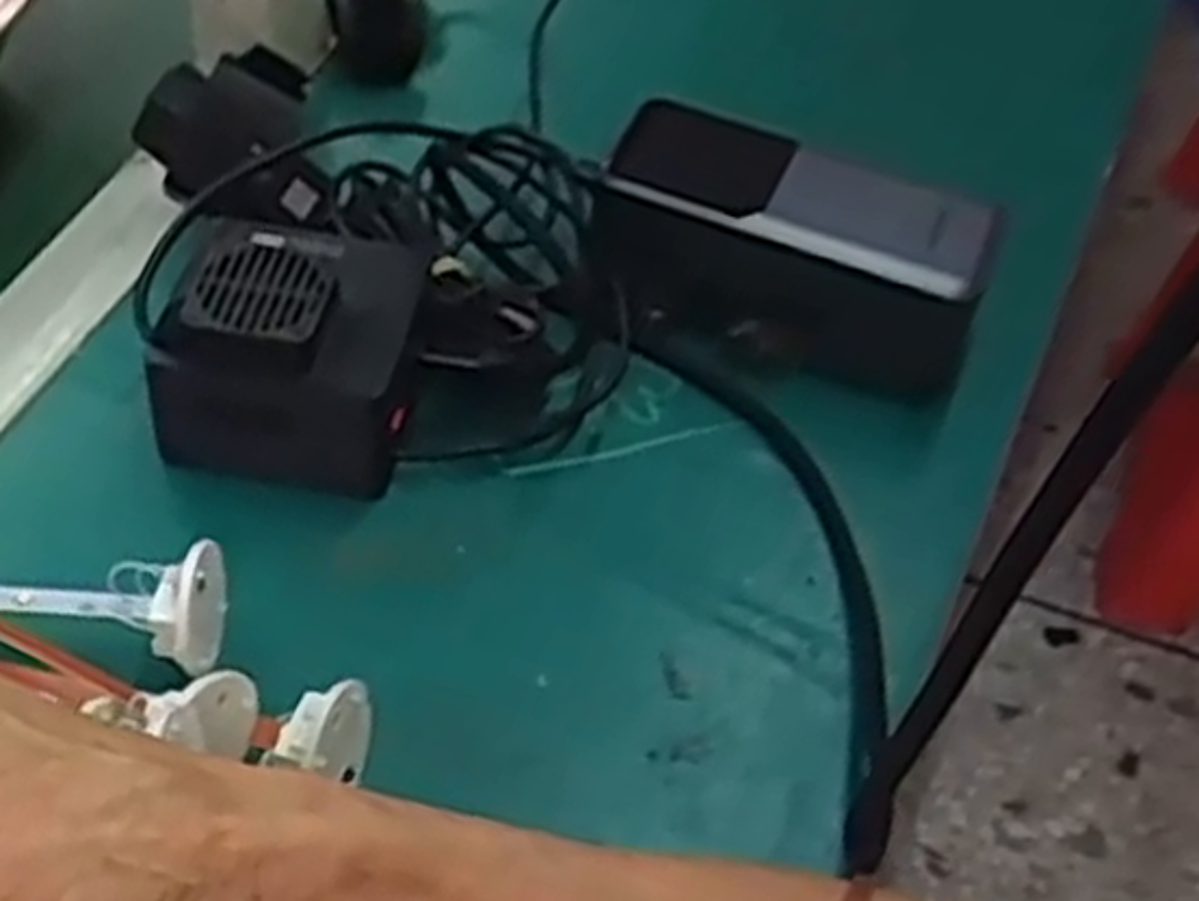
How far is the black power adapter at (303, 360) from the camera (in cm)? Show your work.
Edge pixels: (150, 338), (413, 385)
Real size ≈ 8.4 cm
Apparent size = √((413 − 150)² + (385 − 338)²) = 267 px
Focal length ≈ 1600 px
Depth = focal length × real size / apparent size = 1600 × 8.4 / 267 = 50.3 cm
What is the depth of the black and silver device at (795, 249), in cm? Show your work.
Edge pixels: (596, 194), (973, 320)
Real size ≈ 13.1 cm
Apparent size = √((973 − 596)² + (320 − 194)²) = 397 px
Depth = focal length × real size / apparent size = 1600 × 13.1 / 397 = 52.8 cm
